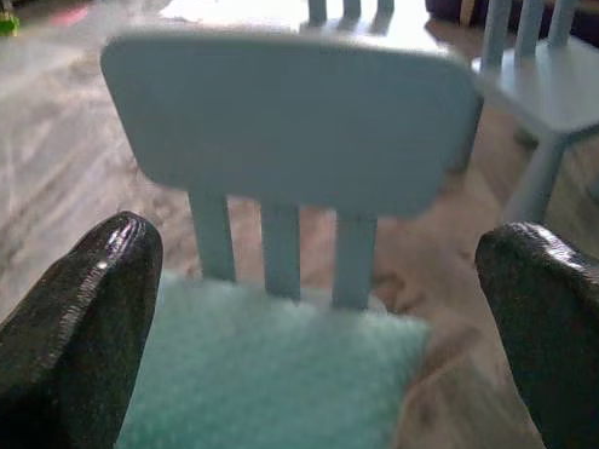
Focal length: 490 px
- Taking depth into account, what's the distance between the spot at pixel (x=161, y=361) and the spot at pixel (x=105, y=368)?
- 48.4 cm
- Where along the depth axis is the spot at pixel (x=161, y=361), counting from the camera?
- 52.3 cm
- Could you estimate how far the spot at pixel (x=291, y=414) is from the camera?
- 47.4 cm
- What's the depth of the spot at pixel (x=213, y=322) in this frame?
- 54.9 cm
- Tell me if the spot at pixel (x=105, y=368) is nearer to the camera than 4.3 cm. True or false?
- False
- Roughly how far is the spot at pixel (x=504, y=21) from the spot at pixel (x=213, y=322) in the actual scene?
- 86.0 cm
